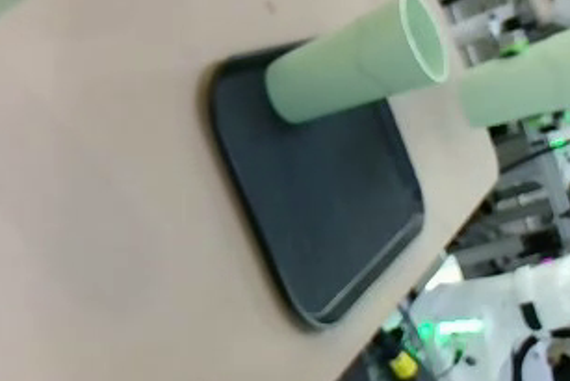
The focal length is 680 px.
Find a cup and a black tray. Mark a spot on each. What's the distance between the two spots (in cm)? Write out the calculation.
Cup: at (390, 51), depth ≈ 56.3 cm
Black tray: at (327, 186), depth ≈ 69.5 cm
Offset across the image ≈ 13.0 cm
Depth offset = 69.5 − 56.3 = 13.2 cm
Straight-line distance = √(offset across the image² + depth offset²) = √(13.0² + 13.2²) = 18.5 cm
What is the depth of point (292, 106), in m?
0.637
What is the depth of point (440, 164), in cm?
98.0
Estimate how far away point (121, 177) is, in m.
0.461
